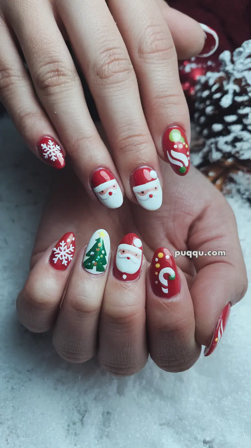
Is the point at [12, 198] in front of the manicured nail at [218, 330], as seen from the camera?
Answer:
no
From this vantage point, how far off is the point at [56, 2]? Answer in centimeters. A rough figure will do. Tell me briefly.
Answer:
From where the picture was taken, the point at [56, 2] is about 22 cm away.
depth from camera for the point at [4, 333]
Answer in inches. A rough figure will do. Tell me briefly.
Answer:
The estimated depth of the point at [4, 333] from the camera is 9 in.
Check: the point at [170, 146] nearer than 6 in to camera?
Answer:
no
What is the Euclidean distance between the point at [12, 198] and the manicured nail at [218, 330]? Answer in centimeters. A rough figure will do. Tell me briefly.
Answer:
The distance of the point at [12, 198] from the manicured nail at [218, 330] is about 12 cm.
